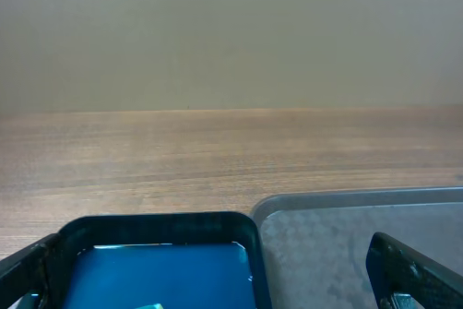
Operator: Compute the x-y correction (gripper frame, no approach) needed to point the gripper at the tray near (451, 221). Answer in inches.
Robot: 10.3in right; 6.0in down.
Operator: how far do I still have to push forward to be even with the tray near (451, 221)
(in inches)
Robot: About 7.5in.
